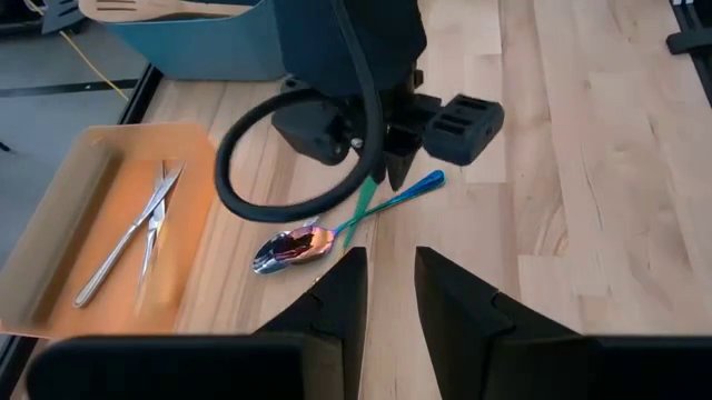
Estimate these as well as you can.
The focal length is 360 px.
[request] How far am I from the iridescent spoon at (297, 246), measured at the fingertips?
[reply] about 276 mm
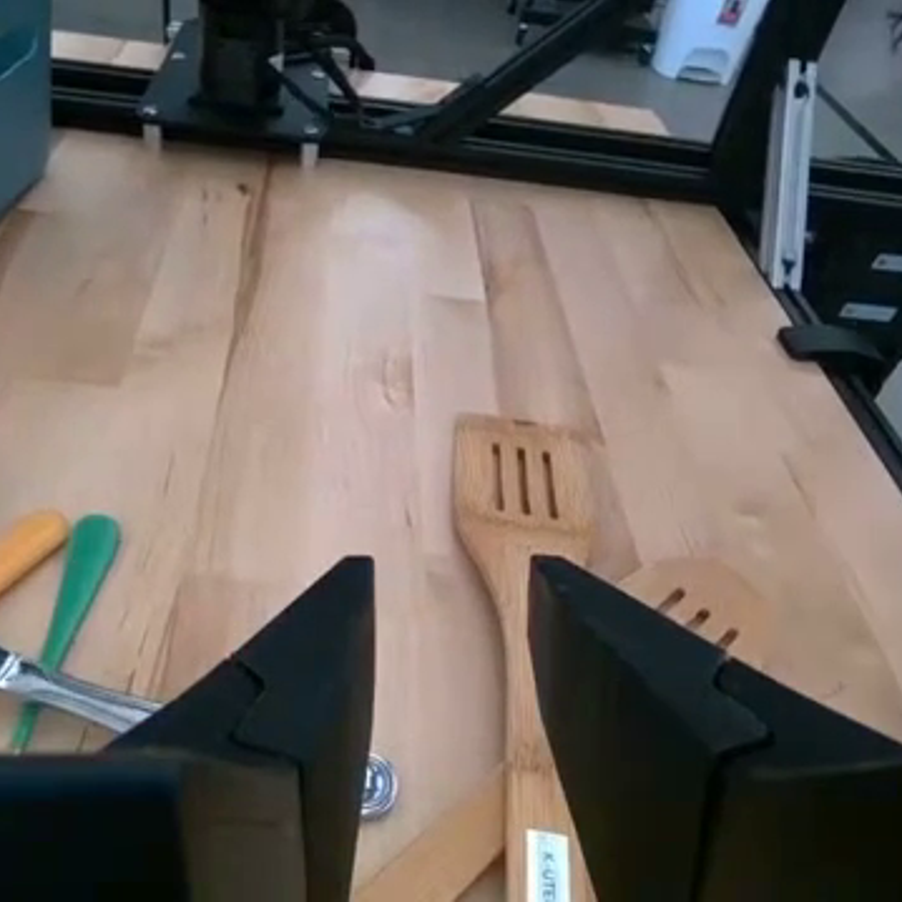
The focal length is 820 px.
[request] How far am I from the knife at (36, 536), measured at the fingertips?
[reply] about 235 mm
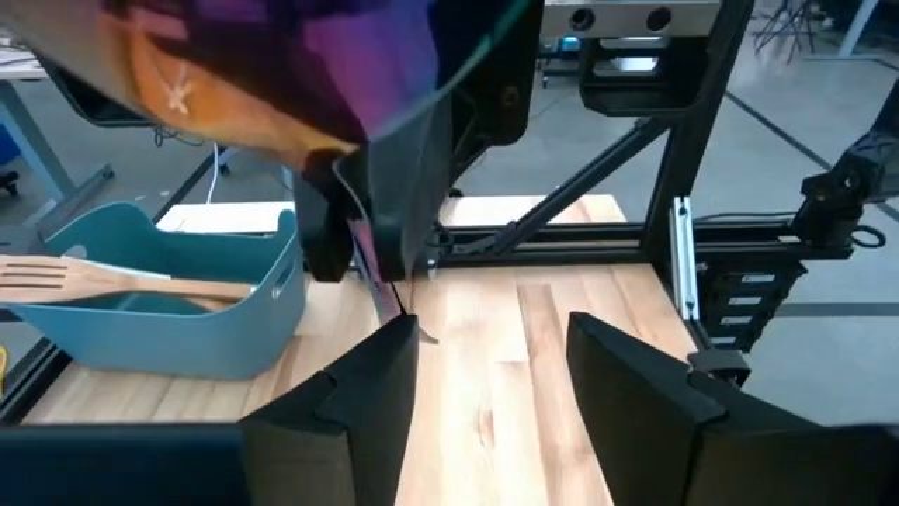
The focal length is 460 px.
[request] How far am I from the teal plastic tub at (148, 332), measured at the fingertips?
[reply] about 447 mm
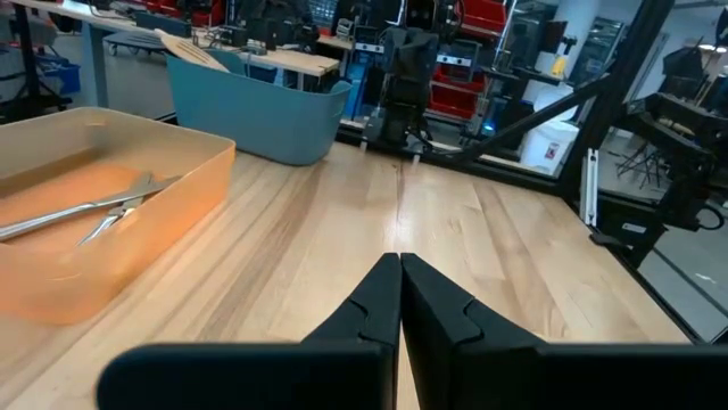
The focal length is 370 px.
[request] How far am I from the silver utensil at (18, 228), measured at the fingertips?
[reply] about 367 mm
